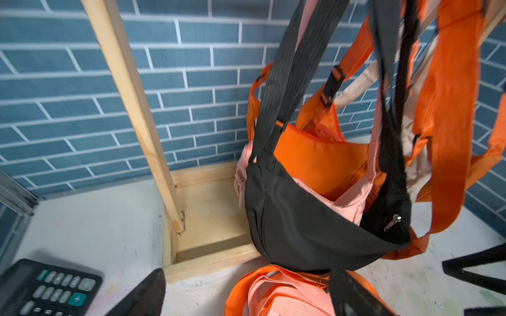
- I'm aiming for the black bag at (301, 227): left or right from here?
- Right.
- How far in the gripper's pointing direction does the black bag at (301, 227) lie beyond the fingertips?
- 15.0 centimeters.
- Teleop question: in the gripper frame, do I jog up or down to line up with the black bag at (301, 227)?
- Down.
